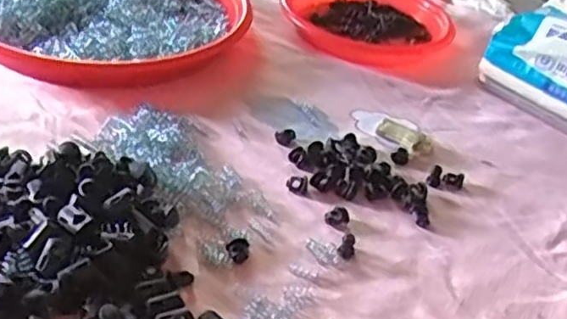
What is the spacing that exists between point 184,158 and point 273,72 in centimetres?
16.8

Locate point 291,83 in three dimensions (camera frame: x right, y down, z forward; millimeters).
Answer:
(6, -64, 561)

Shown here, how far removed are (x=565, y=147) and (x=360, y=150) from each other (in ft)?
0.649

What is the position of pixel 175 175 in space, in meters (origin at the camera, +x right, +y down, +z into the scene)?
(-0.069, 0.010, 0.418)

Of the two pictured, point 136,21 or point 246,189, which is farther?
point 136,21

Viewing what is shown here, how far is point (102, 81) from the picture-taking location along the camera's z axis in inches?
19.70

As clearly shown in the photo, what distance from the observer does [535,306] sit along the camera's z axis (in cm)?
39.0

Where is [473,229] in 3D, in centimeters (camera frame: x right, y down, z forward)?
(12.4, 4.6, 44.2)

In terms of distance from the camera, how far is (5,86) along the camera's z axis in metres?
0.491

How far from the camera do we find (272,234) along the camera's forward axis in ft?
1.324

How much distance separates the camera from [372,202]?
44.7 cm

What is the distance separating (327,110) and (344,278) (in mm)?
187

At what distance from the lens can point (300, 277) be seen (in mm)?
377

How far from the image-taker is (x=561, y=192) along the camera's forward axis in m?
0.493

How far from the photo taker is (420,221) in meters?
0.430

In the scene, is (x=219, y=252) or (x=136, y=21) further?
(x=136, y=21)

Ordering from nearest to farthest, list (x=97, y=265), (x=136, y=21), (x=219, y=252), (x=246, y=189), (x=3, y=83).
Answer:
(x=97, y=265) → (x=219, y=252) → (x=246, y=189) → (x=3, y=83) → (x=136, y=21)

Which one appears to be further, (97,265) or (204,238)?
(204,238)

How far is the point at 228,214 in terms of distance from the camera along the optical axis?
0.409 meters

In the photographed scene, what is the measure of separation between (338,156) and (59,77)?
0.222m

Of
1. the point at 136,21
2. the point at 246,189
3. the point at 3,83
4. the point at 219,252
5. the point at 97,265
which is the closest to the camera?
the point at 97,265

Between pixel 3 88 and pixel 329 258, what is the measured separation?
0.917 ft

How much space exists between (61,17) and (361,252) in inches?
12.75
